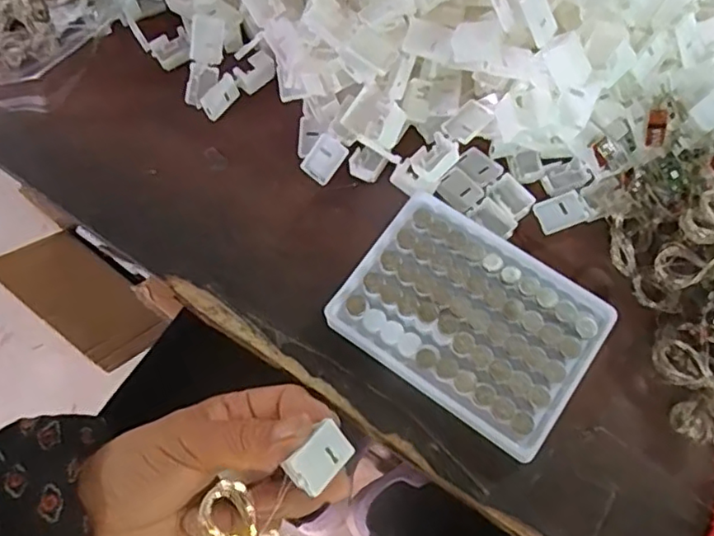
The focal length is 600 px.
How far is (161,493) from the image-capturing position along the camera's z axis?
254 mm

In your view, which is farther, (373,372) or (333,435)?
(373,372)

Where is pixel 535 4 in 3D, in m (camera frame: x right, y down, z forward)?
(0.087, -0.128, 0.290)

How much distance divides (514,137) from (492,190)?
0.04 m

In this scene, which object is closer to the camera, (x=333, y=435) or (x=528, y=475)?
(x=333, y=435)

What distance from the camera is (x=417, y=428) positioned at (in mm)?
321

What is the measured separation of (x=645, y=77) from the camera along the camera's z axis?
35.3 cm

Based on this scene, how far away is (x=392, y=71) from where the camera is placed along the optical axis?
345 mm

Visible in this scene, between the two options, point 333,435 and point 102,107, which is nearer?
point 333,435

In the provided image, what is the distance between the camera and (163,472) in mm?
251

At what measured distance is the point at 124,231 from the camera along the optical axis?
14.52 inches

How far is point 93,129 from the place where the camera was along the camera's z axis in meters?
0.39

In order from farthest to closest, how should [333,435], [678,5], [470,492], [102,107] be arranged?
[102,107] > [678,5] > [470,492] > [333,435]

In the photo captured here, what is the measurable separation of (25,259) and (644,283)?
2.870 ft

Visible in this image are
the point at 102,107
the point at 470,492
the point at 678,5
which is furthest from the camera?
the point at 102,107

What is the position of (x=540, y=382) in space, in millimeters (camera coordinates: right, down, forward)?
(96, 60, 313)

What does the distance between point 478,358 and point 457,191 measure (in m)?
0.11

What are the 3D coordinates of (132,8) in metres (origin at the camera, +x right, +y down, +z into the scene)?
(-0.155, -0.178, 0.412)

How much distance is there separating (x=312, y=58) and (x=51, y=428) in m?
0.24

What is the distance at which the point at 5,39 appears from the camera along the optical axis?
1.314 ft

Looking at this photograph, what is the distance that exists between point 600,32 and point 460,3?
3.02 inches

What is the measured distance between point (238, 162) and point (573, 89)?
0.670 ft

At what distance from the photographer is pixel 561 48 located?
11.95 inches
